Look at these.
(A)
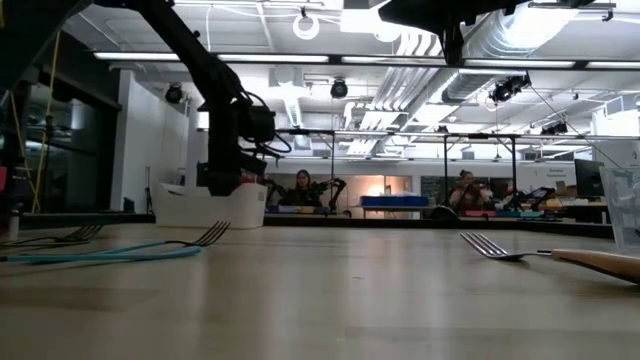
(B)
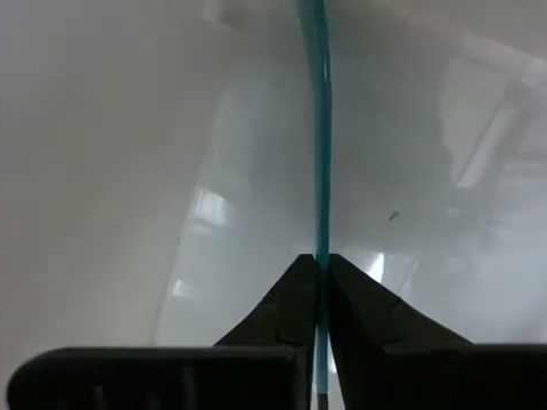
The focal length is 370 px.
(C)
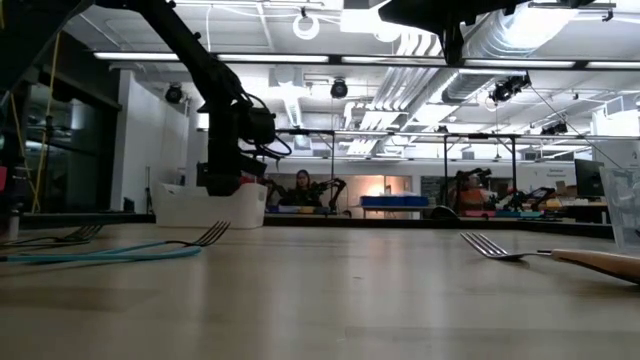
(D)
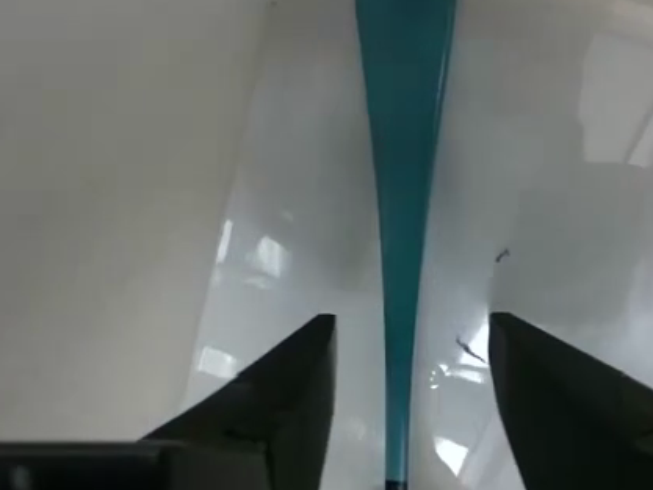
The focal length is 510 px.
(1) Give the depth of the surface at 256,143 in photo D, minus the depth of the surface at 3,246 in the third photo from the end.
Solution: -46 millimetres
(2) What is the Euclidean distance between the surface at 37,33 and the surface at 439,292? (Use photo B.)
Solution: 157 millimetres
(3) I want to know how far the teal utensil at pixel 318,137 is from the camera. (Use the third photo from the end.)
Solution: 107 millimetres
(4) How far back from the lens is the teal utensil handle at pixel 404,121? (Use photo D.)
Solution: 102 millimetres
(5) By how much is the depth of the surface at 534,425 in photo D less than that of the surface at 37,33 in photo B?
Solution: 47 millimetres
